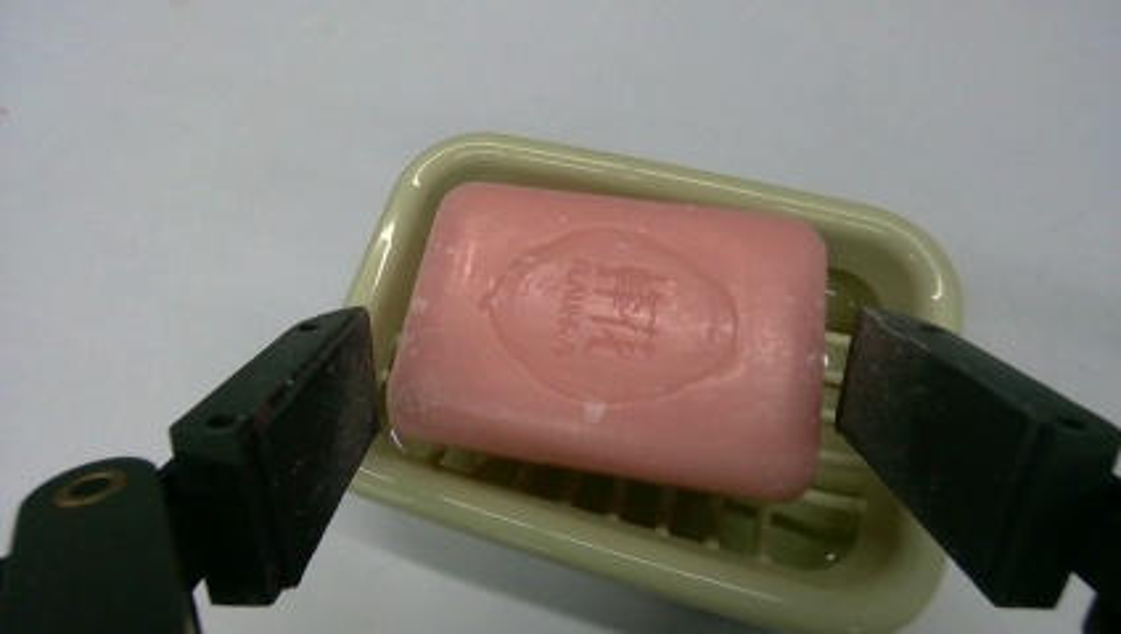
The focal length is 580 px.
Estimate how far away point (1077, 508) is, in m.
0.062
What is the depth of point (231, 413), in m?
0.064
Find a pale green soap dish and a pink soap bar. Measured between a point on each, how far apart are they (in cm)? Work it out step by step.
Pale green soap dish: at (823, 561), depth ≈ 10.8 cm
Pink soap bar: at (612, 334), depth ≈ 10.2 cm
Difference across the image ≈ 5.9 cm
Depth difference = 10.8 - 10.2 = 0.6 cm
Total distance = √(difference across the image² + depth difference²) = √(5.9² + 0.6²) = 5.9 cm
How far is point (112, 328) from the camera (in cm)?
16.2
